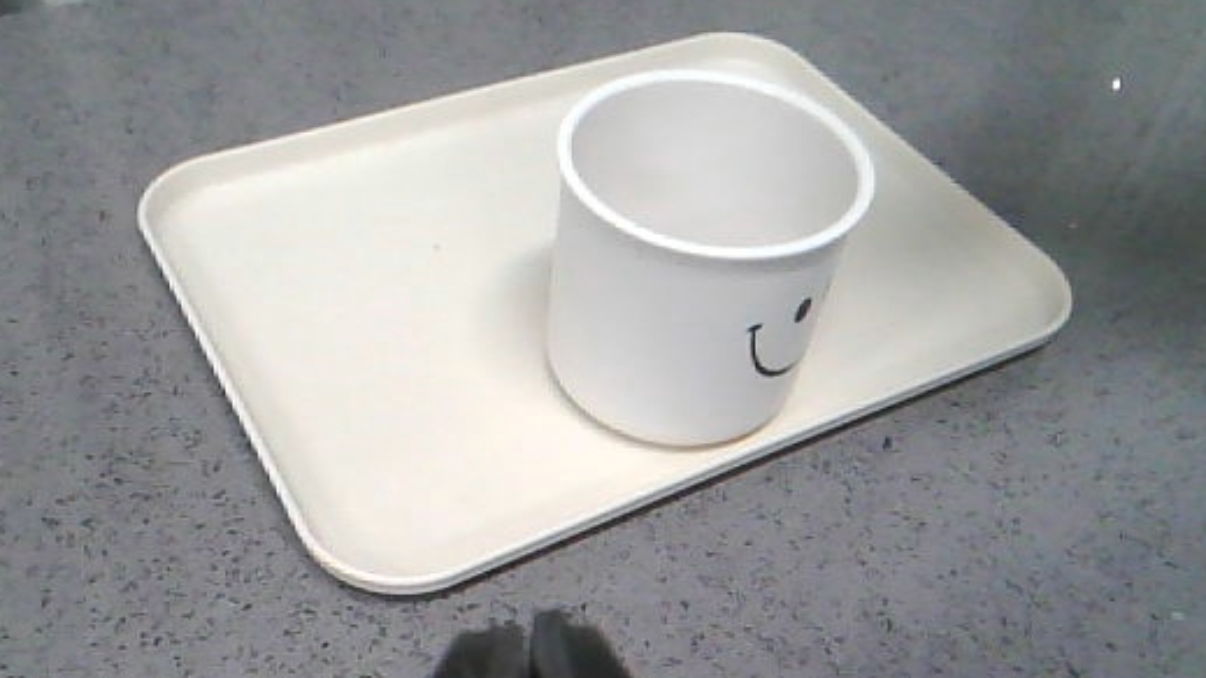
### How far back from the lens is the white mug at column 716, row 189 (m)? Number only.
0.387

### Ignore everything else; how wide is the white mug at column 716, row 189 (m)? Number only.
0.081

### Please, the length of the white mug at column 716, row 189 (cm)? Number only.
11.9

